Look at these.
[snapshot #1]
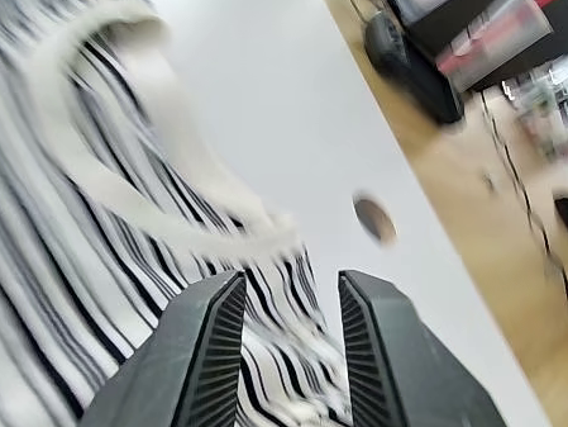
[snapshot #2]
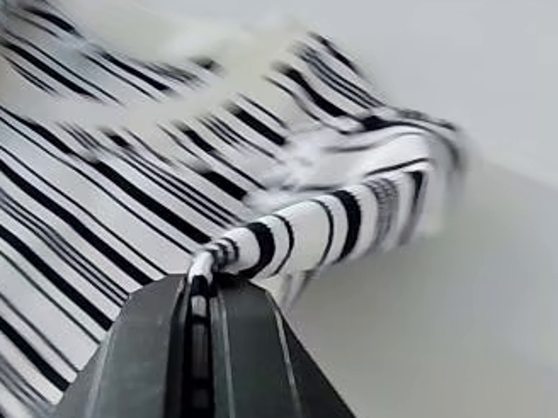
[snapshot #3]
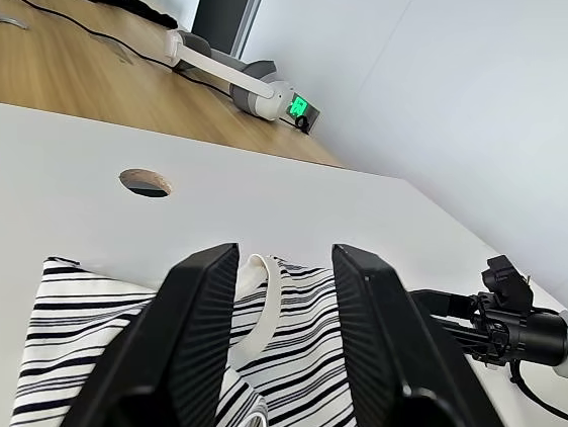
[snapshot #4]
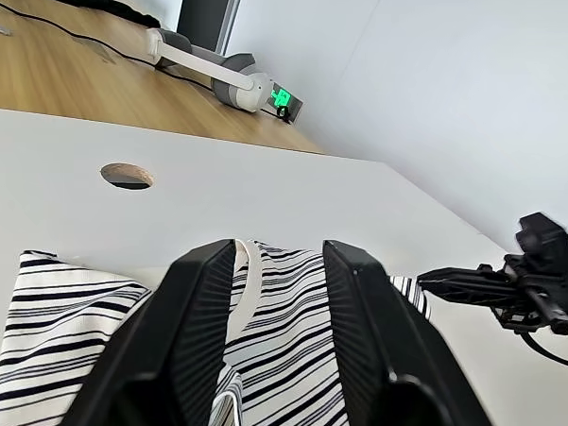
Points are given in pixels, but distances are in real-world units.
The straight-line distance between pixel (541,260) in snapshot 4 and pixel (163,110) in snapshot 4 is 54.1 cm.
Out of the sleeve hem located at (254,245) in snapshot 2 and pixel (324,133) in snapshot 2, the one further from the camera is pixel (324,133) in snapshot 2.
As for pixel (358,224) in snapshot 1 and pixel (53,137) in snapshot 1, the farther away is pixel (358,224) in snapshot 1.
